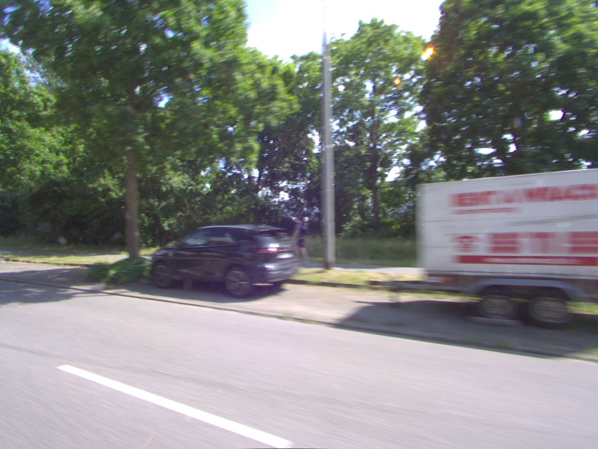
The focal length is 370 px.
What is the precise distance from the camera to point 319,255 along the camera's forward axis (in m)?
16.2

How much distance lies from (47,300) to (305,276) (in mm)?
6538

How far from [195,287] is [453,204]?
6.73 m

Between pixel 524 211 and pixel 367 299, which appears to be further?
pixel 367 299

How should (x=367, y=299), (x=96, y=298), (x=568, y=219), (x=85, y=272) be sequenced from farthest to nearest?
(x=85, y=272)
(x=96, y=298)
(x=367, y=299)
(x=568, y=219)

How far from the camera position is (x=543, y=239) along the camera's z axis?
581 cm

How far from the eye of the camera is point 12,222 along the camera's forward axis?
140ft

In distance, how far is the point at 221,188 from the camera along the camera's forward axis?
32.7 metres

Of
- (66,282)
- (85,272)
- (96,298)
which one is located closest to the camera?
(96,298)

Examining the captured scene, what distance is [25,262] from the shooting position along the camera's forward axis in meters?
17.3

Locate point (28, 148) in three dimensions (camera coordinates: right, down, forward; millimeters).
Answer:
(-13980, -3790, 18471)

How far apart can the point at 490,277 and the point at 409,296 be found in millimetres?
2472

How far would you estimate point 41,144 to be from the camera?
18.6 m

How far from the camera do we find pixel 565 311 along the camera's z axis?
554 centimetres

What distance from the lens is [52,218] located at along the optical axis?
29626mm

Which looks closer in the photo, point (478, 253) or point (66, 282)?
point (478, 253)

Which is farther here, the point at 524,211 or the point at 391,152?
the point at 391,152

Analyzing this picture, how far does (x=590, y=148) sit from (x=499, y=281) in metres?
13.8

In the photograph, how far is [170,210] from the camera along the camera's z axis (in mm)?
23650

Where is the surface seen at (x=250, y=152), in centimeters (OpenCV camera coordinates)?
(-183, -260, 1383)

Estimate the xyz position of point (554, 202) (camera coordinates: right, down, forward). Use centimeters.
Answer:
(388, -32, 576)

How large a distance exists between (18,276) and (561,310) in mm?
15775

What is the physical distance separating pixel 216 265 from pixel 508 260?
6.02 metres
